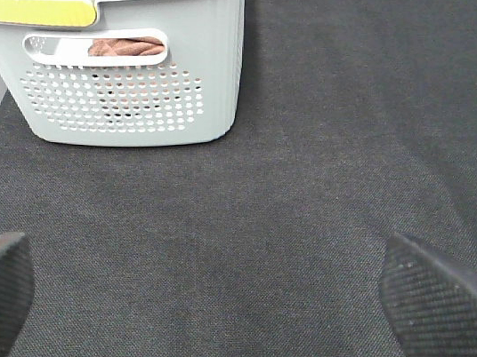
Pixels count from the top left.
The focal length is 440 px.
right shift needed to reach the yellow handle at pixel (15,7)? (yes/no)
No.
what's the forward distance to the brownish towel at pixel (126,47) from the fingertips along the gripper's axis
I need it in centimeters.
35.0
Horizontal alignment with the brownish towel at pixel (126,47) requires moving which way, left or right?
left
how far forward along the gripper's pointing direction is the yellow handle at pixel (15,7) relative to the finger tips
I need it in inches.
9.6
